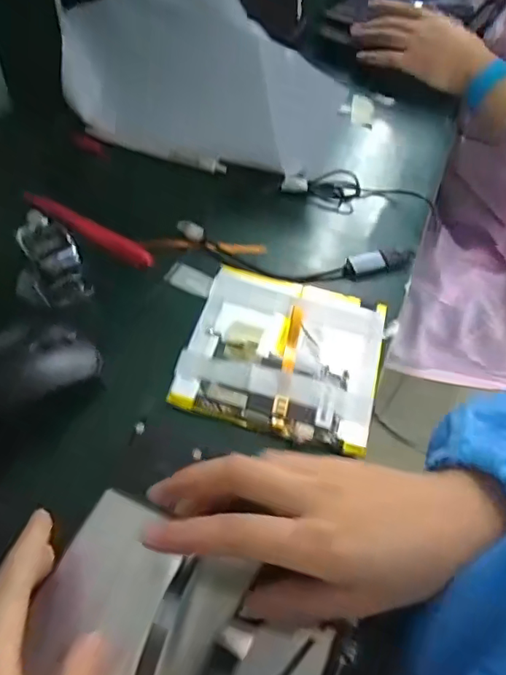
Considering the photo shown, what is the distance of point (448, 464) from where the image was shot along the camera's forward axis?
0.263m

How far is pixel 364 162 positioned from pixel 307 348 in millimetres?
238

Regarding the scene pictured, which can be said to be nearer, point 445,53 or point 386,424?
point 445,53

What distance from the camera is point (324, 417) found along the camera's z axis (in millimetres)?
326

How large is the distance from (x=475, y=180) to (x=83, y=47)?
50.0 cm

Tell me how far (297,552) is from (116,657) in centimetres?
8.1

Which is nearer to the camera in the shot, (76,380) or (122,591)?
(122,591)

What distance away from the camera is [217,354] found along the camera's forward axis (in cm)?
35.0

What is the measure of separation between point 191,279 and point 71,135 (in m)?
0.200

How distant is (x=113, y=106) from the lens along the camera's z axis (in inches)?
18.81

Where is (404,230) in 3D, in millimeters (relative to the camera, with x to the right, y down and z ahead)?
(139, -98, 475)

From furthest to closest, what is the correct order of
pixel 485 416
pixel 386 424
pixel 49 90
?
pixel 386 424
pixel 49 90
pixel 485 416

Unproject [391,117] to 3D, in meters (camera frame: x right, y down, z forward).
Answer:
(0.149, -0.237, 0.559)

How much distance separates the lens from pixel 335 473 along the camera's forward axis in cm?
23.6

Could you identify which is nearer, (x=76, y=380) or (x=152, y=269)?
(x=76, y=380)

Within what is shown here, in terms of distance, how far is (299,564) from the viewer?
0.212 metres

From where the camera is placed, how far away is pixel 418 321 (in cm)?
72.5

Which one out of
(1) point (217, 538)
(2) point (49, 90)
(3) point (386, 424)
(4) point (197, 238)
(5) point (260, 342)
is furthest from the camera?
(3) point (386, 424)

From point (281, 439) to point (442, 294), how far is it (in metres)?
0.459

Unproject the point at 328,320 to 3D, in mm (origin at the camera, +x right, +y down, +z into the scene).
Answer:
(55, -12, 376)

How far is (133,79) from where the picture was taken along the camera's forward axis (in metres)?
0.462

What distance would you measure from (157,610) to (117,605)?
0.066ft

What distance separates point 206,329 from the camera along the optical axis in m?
0.366
